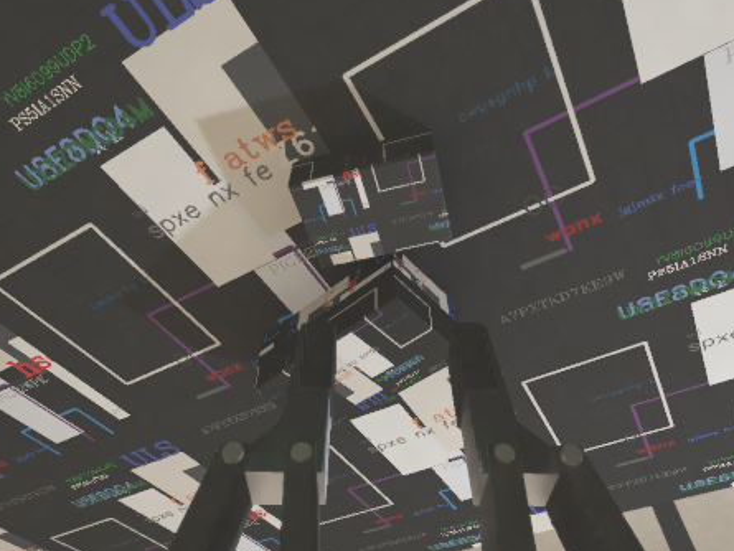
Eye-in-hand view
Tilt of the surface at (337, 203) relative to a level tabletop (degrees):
0
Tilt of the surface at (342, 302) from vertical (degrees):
0
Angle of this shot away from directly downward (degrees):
39
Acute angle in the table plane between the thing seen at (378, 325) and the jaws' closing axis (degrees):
43
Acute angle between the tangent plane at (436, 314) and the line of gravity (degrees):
0
